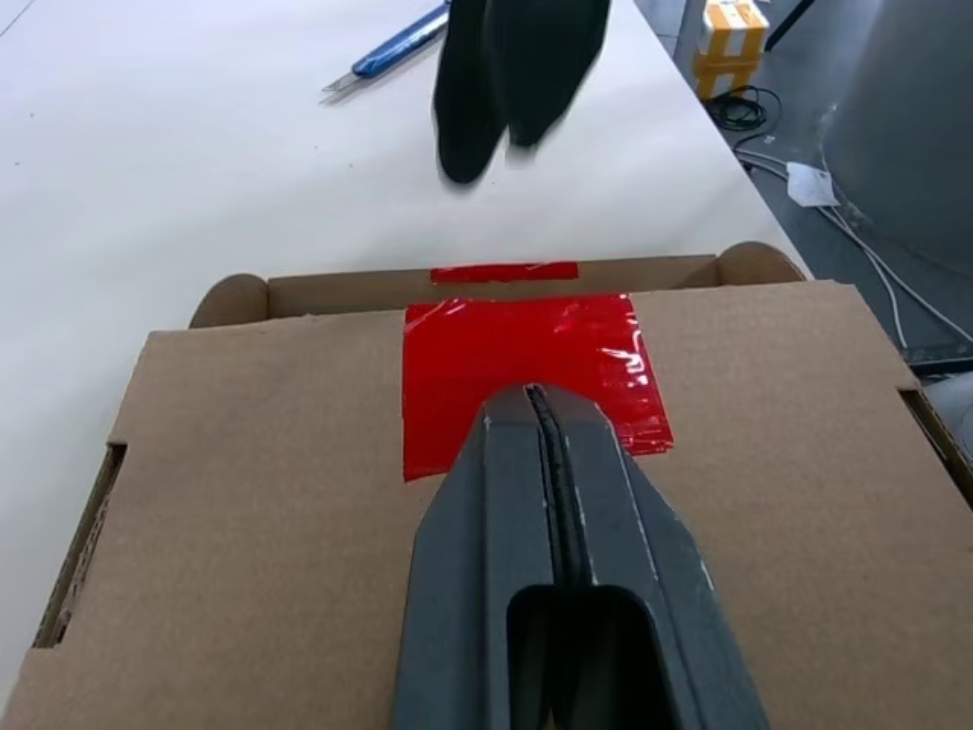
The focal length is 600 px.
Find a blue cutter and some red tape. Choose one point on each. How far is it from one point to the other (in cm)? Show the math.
Blue cutter: pixel (399, 43), depth ≈ 33.8 cm
Red tape: pixel (525, 373), depth ≈ 11.6 cm
Gap across the image ≈ 19.4 cm
Depth gap = 33.8 - 11.6 = 22.2 cm
Total distance = √(gap across the image² + depth gap²) = √(19.4² + 22.2²) = 29.5 cm
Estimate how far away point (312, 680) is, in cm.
8.1
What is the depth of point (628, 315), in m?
0.12
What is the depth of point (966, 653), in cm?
8.2
